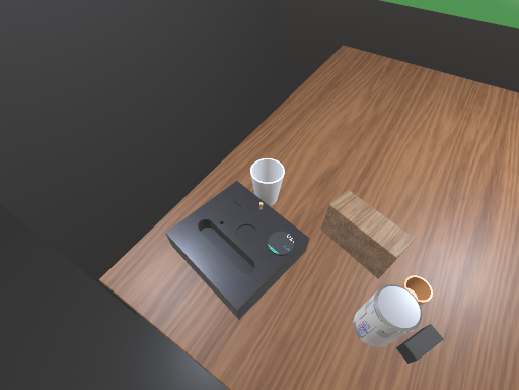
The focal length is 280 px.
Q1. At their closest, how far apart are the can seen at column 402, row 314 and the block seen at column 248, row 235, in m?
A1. 0.14

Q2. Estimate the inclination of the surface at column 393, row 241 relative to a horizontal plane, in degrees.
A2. 0

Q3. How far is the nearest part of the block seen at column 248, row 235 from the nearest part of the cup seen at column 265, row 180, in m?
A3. 0.01

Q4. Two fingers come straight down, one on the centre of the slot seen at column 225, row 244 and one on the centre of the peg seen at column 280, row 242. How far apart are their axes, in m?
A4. 0.11

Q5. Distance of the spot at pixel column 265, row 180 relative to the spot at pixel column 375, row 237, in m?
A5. 0.28

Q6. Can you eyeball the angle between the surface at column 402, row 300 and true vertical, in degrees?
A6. 90

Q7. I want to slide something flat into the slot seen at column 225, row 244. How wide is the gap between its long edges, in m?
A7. 0.03

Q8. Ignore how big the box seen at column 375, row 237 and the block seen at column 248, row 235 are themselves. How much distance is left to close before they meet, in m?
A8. 0.06

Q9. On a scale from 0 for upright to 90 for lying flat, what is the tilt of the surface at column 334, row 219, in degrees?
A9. 0

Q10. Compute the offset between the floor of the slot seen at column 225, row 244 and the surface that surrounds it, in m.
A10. 0.03

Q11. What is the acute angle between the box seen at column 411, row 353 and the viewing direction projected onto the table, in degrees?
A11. 61

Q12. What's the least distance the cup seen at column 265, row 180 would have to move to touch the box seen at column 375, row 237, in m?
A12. 0.11

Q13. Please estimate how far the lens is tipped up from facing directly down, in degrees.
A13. 38

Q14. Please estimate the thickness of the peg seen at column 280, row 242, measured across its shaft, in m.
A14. 0.05

